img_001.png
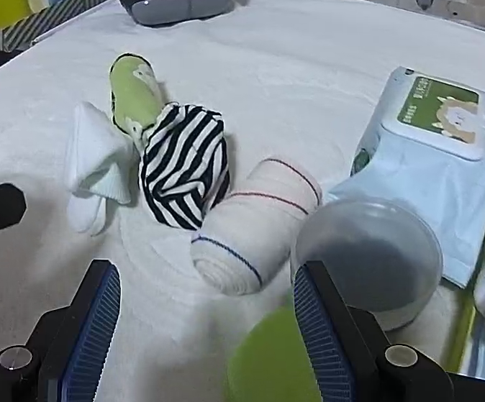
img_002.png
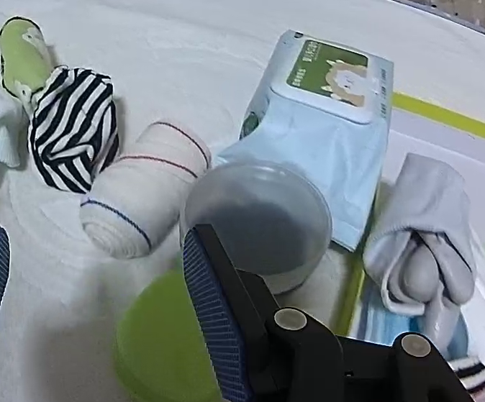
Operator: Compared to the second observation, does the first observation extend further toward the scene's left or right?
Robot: left
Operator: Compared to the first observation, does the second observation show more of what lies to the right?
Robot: yes
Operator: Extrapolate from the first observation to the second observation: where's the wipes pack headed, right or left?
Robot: left
